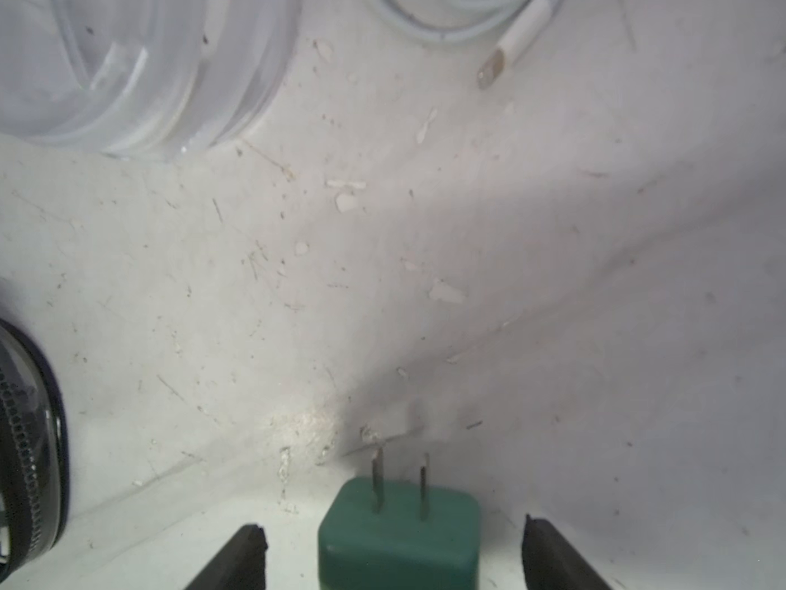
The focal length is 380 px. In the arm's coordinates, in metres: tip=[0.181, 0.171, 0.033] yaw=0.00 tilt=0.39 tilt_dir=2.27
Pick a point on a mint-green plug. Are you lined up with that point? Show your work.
Mint-green plug: at (398, 581)
Spot straight below the gripper: (393, 543)
Offset right in the image ≈ 0.003 m
Offset up in the image ≈ -0.008 m
Image right, in the arm's axes = (cos(yaw), sin(yaw)) = (cos(0.00), sin(0.00)) = (1.000, 0.000)
Image up, in the arm's axes = (-sin(yaw), cos(yaw)) = (0.000, 1.000)
Move = offset right · image right + offset up · image up = 0.003 · (1.000, 0.000) + (-0.008) · (0.000, 1.000) = (0.003, -0.008) m
Target = tip + move = (0.181, 0.171) + (0.003, -0.008) = (0.184, 0.163) m
Length of the move = √(0.003² + (-0.008)²) = 0.009 m
Lined up (within 0.02 m)? 0.009 < 0.02, so yes
